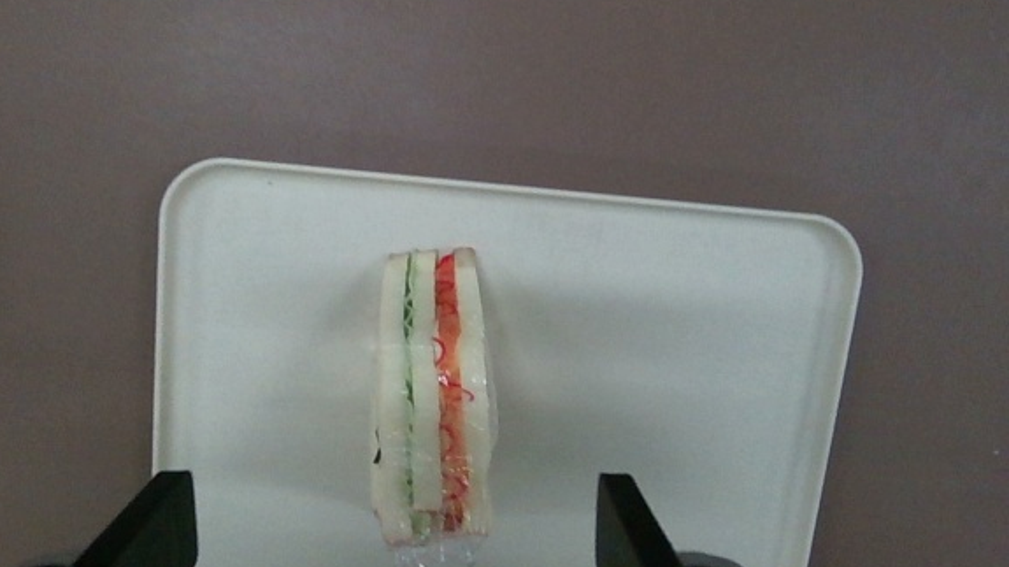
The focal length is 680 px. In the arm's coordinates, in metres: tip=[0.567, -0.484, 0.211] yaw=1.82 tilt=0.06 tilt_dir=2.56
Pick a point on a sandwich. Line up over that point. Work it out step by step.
Sandwich: pixel (434, 392)
Spot straight below the gripper: (410, 329)
Error right in the image ≈ 0.010 m
Error up in the image ≈ -0.024 m
Image right, in the arm's axes = (cos(yaw), sin(yaw)) = (cos(1.82), sin(1.82)) = (-0.247, 0.969)
Image up, in the arm's axes = (-sin(yaw), cos(yaw)) = (-0.969, -0.247)
Move = error right * image right + error up * image up = 0.010 * (-0.247, 0.969) + (-0.024) * (-0.969, -0.247) = (0.021, 0.016) m
Goal = tip + move = (0.567, -0.484) + (0.021, 0.016) = (0.588, -0.468) m
Length of the move = sqrt(0.021^2 + 0.016^2) = 0.026 m
Lined up to begin with (within 0.02 m)? 0.026 >= 0.02, so no
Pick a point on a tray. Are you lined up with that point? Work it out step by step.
Tray: pixel (674, 360)
Spot straight below the gripper: (410, 329)
Error right in the image ≈ 0.145 m
Error up in the image ≈ -0.031 m
Image right, in the arm's axes = (cos(yaw), sin(yaw)) = (cos(1.82), sin(1.82)) = (-0.247, 0.969)
Image up, in the arm's axes = (-sin(yaw), cos(yaw)) = (-0.969, -0.247)
Move = error right * image right + error up * image up = 0.145 * (-0.247, 0.969) + (-0.031) * (-0.969, -0.247) = (-0.006, 0.148) m
Goal = tip + move = (0.567, -0.484) + (-0.006, 0.148) = (0.561, -0.336) m
Length of the move = sqrt((-0.006)^2 + 0.148^2) = 0.148 m
Lined up (within 0.02 m)? 0.148 >= 0.02, so no
